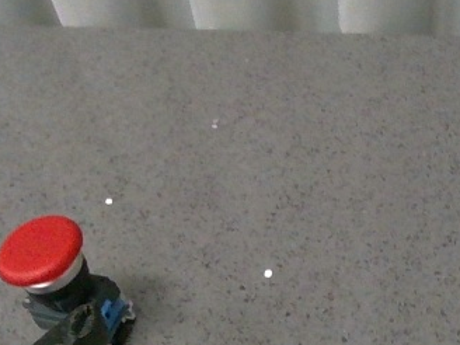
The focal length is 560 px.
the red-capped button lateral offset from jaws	4.2 in left
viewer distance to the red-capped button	9.6 in
